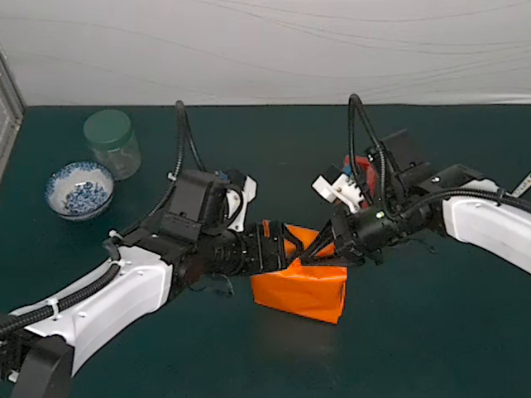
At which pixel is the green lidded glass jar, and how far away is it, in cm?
(110, 134), 105.6 cm
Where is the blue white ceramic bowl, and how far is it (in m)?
(79, 190), 1.095 m
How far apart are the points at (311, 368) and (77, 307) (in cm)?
47.8
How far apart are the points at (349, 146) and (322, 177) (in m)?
0.06
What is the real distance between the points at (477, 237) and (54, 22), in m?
0.84
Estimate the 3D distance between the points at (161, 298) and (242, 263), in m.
0.18
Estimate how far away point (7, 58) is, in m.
1.18
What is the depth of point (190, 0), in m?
1.09
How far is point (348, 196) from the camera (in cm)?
85.0
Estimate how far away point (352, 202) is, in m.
0.83
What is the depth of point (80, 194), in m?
1.09
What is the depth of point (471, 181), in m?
0.69
